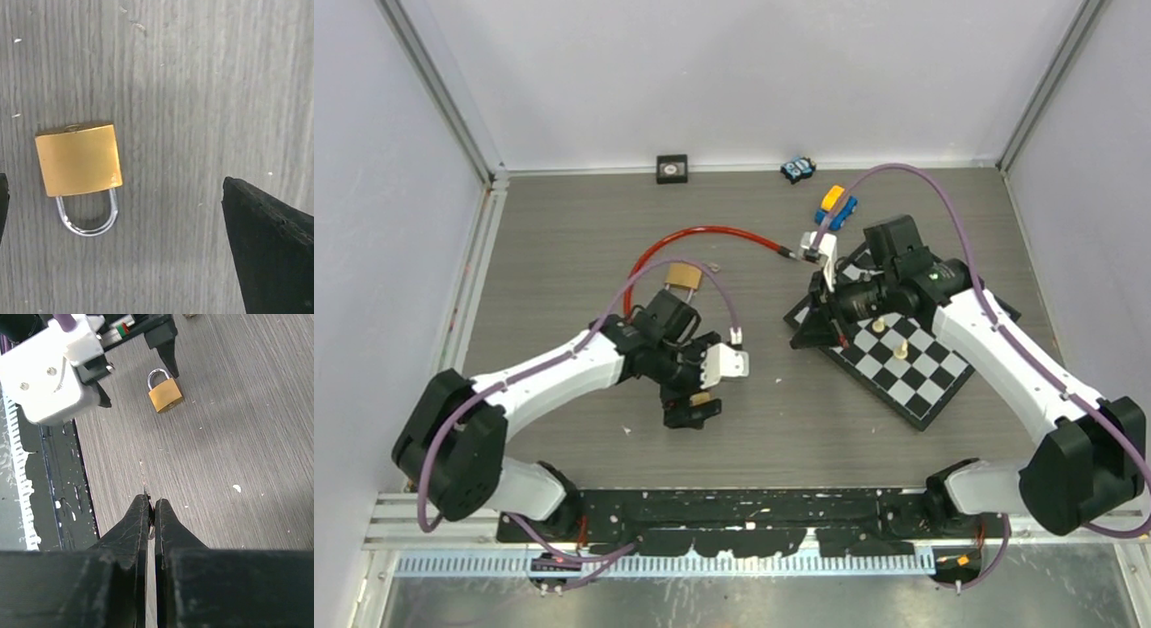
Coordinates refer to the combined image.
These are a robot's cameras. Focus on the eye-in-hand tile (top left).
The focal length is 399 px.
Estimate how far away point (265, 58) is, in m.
0.190
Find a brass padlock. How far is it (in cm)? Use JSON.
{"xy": [79, 160], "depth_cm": 18.2}
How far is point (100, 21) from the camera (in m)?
0.181
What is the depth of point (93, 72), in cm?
18.7
